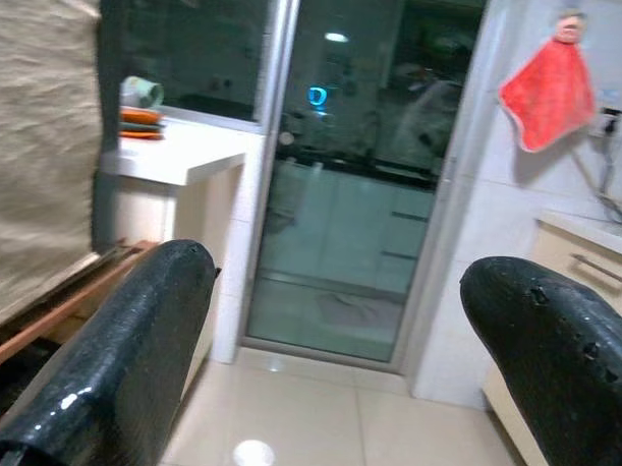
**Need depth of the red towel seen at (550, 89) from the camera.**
Its depth is about 0.962m.

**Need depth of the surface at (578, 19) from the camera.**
Its depth is about 0.942m.

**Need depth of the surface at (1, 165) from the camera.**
Its depth is about 0.421m.

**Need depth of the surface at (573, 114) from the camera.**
Its depth is about 0.957m.

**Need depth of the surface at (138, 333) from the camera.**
Its depth is about 0.064m.

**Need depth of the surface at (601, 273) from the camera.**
Its depth is about 0.885m.

